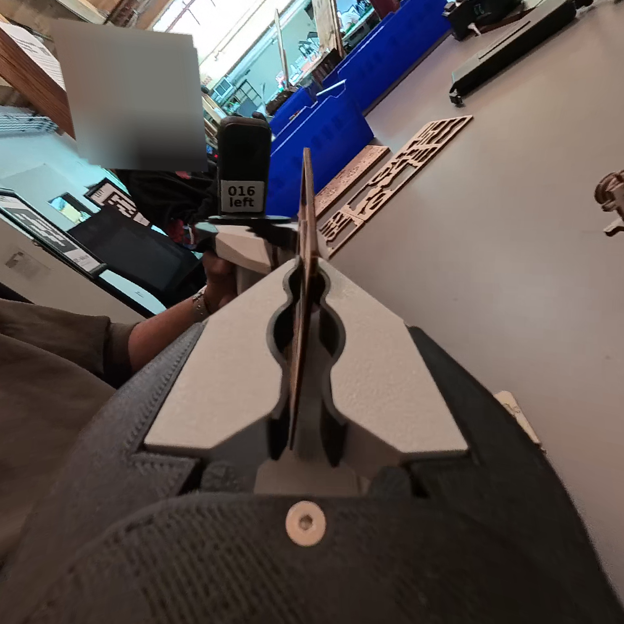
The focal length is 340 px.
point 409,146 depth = 43.4 cm
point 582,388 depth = 14.5 cm
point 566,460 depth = 13.5 cm
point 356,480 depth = 19.2 cm
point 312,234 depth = 12.5 cm
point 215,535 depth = 5.1 cm
